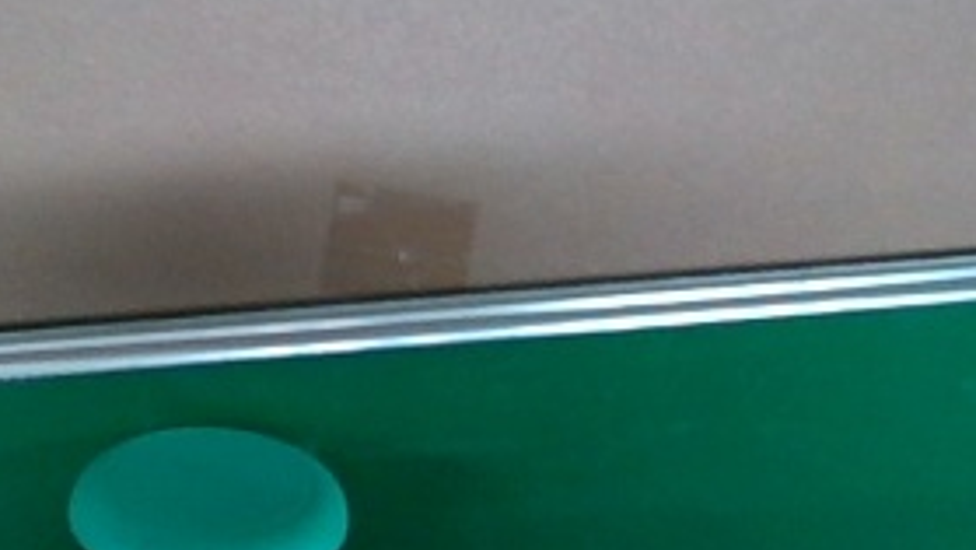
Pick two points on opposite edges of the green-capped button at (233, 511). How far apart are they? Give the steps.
Real size: about 3.7 cm
Opposite edges: (71, 511), (344, 511)
Apparent size = 344 - 71 = 273 px
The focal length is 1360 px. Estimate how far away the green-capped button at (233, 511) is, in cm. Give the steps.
Distance = focal length * real size / apparent size = 1360 * 3.7 / 273 = 18.4 cm
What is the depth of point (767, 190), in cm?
27.5
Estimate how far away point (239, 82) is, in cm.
26.7
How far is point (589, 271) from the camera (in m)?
0.277
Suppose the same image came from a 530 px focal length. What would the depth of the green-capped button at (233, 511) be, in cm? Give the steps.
Distance = focal length * real size / apparent size = 530 * 3.7 / 273 = 7.2 cm
